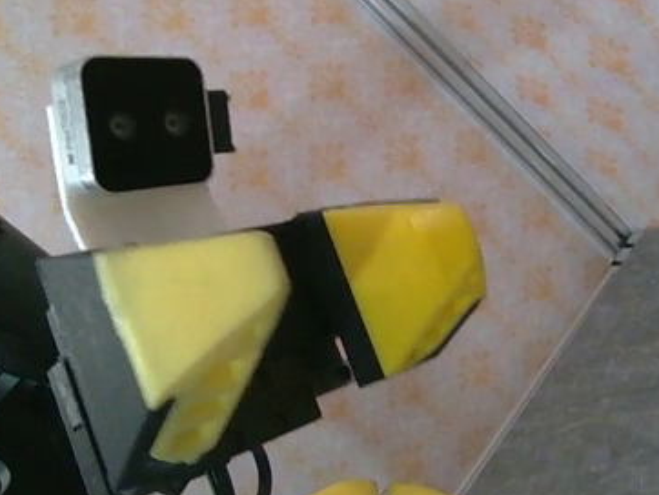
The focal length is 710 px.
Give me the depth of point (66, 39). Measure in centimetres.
Approx. 77.9 cm
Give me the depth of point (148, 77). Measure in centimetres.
Approx. 23.0 cm
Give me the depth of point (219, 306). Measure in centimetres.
Approx. 14.9 cm
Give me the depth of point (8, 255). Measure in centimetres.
Approx. 27.1 cm
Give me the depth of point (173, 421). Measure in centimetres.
Approx. 15.6 cm
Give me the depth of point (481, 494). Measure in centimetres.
Approx. 74.4 cm
